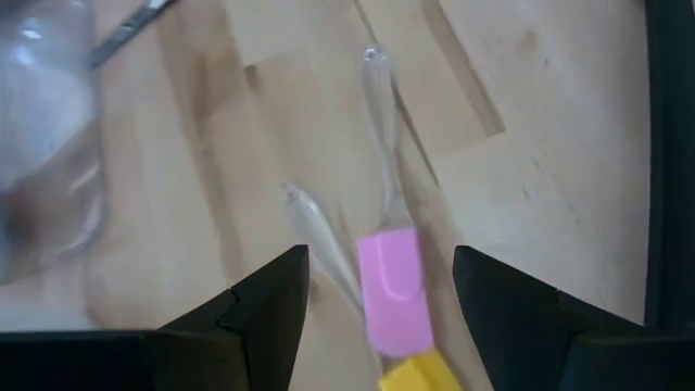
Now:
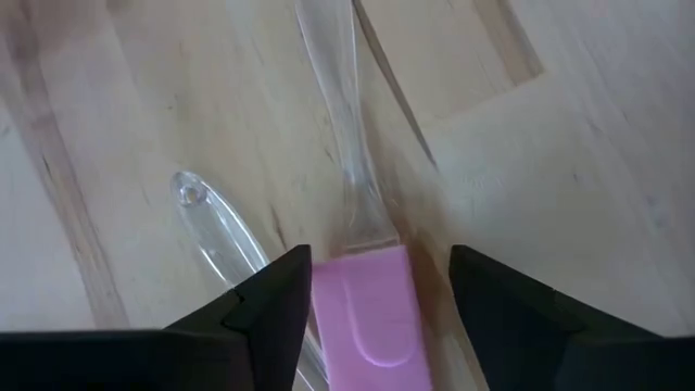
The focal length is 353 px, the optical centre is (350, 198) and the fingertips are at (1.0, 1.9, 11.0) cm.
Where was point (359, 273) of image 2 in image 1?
[387, 243]
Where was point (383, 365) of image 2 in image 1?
[400, 297]
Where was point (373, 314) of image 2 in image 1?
[394, 266]
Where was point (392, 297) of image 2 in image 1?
[406, 257]
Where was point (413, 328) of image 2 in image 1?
[418, 275]
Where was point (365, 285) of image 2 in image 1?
[390, 249]
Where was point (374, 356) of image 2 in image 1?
[393, 291]
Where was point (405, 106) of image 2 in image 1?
[421, 148]
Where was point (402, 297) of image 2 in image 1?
[412, 257]
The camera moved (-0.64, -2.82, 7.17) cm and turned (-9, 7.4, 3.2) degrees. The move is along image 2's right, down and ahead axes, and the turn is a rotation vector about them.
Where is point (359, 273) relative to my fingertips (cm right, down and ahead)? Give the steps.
Match in image 1: (387, 243)
Lens distortion: small
Without the rotation = (387, 243) rotated by (9, -7.4, -3.2) degrees = (342, 186)
Parallax in y = 186 - 273 = -87 px
Pixels from centre = 186 - 198 = -12 px
Depth = (focal length · move down - pixels from centre · move ahead) / parallax = (353 · (-2.82) - (-12) · 7.17) / (-87) = (-995.46 - (-86.04)) / (-87) = -909.42 / (-87) = 10.5 cm
Right of the camera = (x - centre x) · depth / focal length = (359 - 350) · 10.5 / 353 = 0.3 cm
Down from the camera = (y - centre y) · depth / focal length = (273 - 198) · 10.5 / 353 = 2.2 cm
Offset = (right, down, depth) - fingertips = (0.3, 2.2, 10.5) - (1.0, 1.9, 11.0) = (-0.7, 0.3, -0.5) cm
Would the fingertips close on that exact spot? yes
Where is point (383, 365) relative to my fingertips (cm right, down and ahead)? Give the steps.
Match in image 1: (400, 297)
Lens distortion: small
Without the rotation = (400, 297) rotated by (9, -7.4, -3.2) degrees = (357, 237)
Parallax in y = 237 - 365 = -128 px
Pixels from centre = 237 - 198 = 39 px
Depth = (focal length · move down - pixels from centre · move ahead) / parallax = (353 · (-2.82) - 39 · 7.17) / (-128) = (-995.46 - 279.63) / (-128) = -1275.09 / (-128) = 10.0 cm
Right of the camera = (x - centre x) · depth / focal length = (383 - 350) · 10.0 / 353 = 0.9 cm
Down from the camera = (y - centre y) · depth / focal length = (365 - 198) · 10.0 / 353 = 4.7 cm
Offset = (right, down, depth) - fingertips = (0.9, 4.7, 10.0) - (1.0, 1.9, 11.0) = (-0.1, 2.8, -1.0) cm
Would the fingertips close on that exact spot? no
